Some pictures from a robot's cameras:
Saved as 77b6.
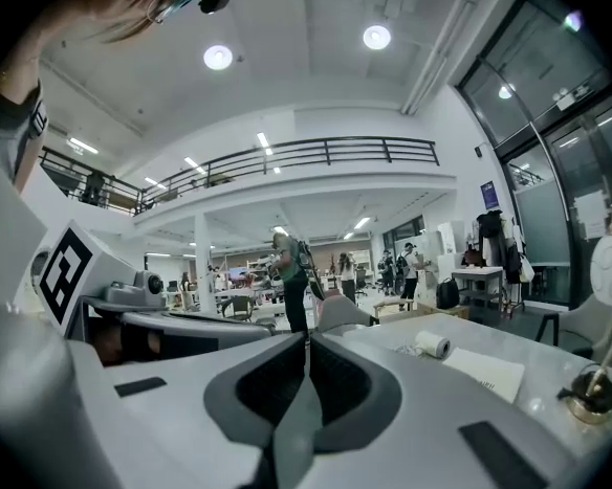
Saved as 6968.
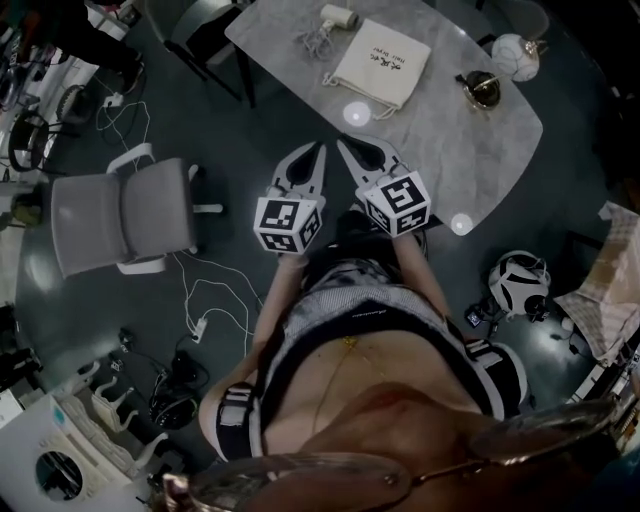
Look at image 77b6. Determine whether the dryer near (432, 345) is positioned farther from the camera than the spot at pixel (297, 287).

Nope.

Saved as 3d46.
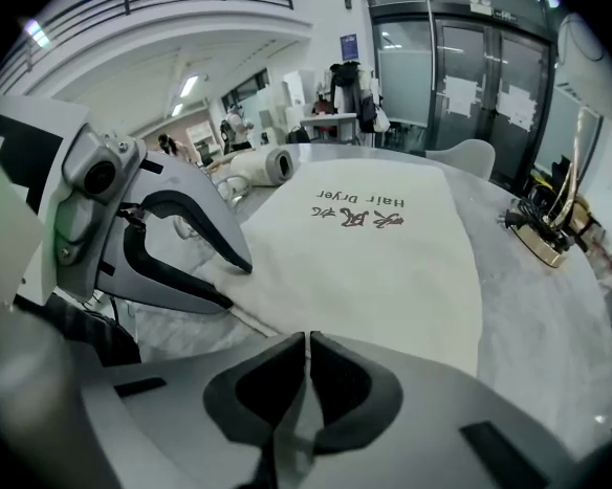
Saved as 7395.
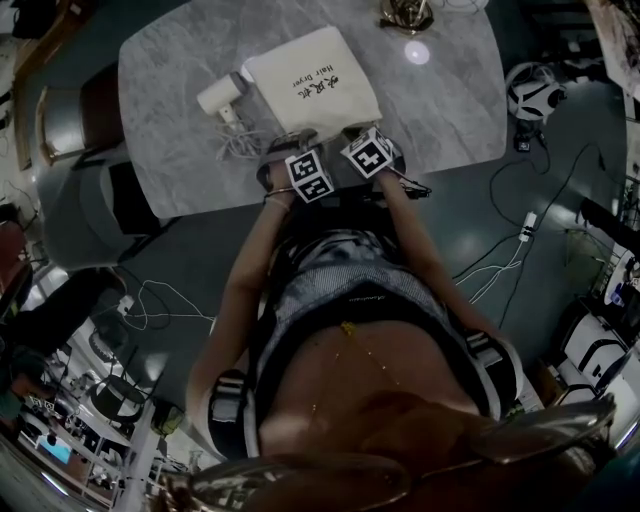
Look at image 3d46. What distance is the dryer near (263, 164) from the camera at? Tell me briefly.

About 0.27 m from the camera.

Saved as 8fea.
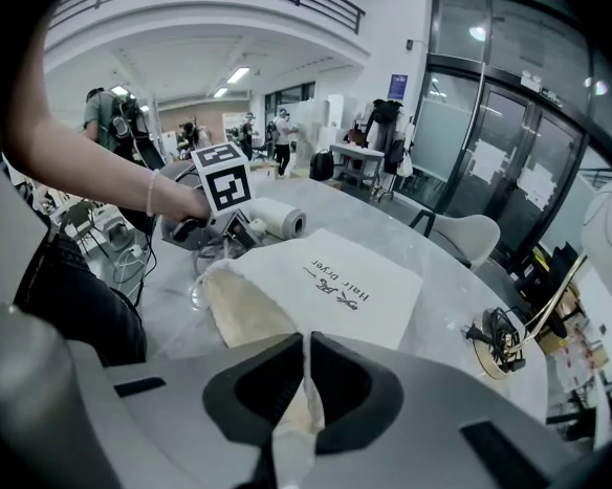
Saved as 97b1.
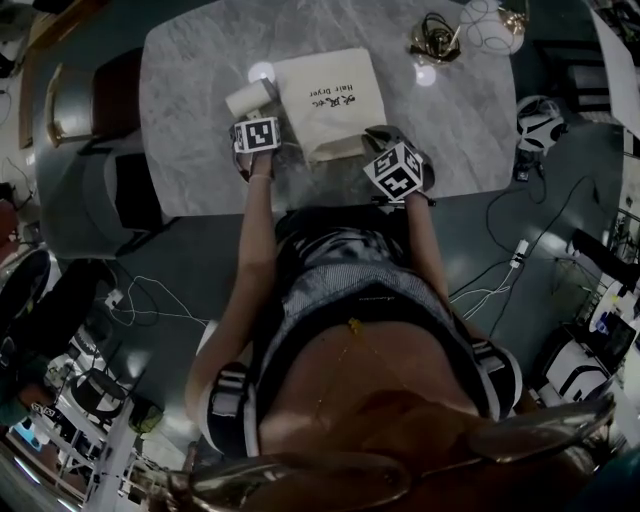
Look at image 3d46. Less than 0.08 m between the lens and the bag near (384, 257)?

Nope.

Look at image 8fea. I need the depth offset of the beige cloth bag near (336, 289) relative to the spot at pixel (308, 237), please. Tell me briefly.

Something like -0.11 m.

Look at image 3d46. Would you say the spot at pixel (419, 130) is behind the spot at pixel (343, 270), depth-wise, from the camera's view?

Yep.

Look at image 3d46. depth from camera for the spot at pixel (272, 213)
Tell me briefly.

About 0.20 m.

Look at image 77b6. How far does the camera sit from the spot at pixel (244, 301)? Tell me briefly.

Estimated at 2.48 m.

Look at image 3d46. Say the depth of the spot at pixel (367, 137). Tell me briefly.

2.27 m.

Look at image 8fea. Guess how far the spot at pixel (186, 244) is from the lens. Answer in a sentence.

The camera is 0.22 m from the spot at pixel (186, 244).

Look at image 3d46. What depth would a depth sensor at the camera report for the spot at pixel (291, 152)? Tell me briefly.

About 0.52 m from the camera.

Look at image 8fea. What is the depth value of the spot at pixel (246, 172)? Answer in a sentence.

The spot at pixel (246, 172) sits about 0.19 m away.

